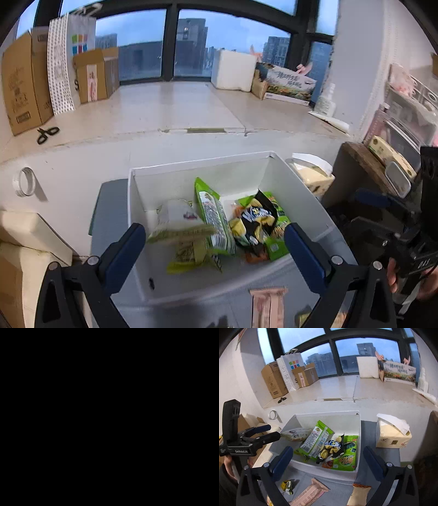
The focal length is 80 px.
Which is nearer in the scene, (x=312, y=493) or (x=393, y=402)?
(x=312, y=493)

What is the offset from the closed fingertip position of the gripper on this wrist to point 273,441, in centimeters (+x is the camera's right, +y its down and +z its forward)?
(-10.7, 0.0, 0.9)

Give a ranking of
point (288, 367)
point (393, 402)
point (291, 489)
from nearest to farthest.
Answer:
point (291, 489) < point (393, 402) < point (288, 367)

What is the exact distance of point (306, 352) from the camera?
27.03 inches

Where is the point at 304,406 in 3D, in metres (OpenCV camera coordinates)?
(-0.130, -0.095, 0.463)

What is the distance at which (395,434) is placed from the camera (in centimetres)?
19.9

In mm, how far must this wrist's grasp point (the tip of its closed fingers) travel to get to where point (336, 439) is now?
147

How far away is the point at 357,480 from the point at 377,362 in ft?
2.33

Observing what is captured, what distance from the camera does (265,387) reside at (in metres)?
0.69

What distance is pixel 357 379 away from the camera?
21.41 inches

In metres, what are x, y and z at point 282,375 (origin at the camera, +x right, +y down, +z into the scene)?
(-0.439, -0.457, 0.642)

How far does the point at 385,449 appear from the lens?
0.25m

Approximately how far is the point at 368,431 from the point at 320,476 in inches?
10.39

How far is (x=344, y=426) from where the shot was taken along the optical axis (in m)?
0.33

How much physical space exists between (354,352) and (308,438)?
84.6 cm

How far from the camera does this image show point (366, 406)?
32.9cm

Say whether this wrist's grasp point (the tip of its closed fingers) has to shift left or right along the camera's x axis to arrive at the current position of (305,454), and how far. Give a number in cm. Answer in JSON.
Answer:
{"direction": "left", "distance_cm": 7.2}

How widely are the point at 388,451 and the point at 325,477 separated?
243 millimetres

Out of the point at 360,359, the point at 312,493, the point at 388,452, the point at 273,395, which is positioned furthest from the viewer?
the point at 273,395

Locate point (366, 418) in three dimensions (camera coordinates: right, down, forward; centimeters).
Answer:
(18.9, -2.0, 37.2)

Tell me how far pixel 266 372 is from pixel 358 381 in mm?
849

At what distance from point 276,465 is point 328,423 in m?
0.29

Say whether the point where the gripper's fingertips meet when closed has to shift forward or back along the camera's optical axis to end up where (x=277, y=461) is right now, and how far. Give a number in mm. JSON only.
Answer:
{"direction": "back", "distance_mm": 59}

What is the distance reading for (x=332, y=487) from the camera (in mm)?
206

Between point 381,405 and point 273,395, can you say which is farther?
point 273,395

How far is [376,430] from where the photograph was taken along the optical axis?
31.1cm

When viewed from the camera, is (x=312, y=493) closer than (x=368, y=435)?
Yes
